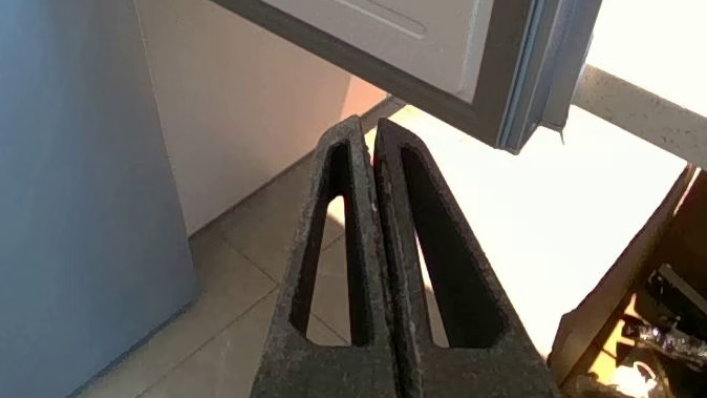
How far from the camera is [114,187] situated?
98.9cm

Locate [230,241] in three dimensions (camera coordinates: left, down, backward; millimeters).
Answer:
(266, 87, -1421)

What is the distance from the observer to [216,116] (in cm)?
120.4

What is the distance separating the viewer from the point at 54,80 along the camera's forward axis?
2.670ft

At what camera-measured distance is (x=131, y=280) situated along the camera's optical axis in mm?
1132

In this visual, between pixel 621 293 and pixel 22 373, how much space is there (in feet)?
3.095

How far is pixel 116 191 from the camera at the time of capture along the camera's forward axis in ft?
3.276

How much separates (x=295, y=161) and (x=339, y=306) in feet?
1.100

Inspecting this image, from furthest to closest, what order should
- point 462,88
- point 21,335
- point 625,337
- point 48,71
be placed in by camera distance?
point 625,337 → point 21,335 → point 48,71 → point 462,88

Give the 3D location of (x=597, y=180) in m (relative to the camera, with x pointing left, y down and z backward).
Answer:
(-0.558, -0.046, -1.588)

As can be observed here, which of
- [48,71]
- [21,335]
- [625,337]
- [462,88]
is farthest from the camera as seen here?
[625,337]

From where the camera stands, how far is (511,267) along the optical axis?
1420mm

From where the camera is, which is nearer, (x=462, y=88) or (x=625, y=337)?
(x=462, y=88)

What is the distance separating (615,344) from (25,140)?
1.051 metres

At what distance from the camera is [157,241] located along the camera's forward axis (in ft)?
3.711

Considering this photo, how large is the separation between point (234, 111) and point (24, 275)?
469 millimetres

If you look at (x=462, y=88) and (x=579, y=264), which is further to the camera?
(x=579, y=264)

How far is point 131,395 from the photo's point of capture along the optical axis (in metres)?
1.206

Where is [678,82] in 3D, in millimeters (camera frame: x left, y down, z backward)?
(-236, -86, -501)

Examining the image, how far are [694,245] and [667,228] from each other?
145 mm

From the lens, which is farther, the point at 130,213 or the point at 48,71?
the point at 130,213

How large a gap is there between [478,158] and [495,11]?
3.968 ft

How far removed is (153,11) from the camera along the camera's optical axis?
0.980 meters
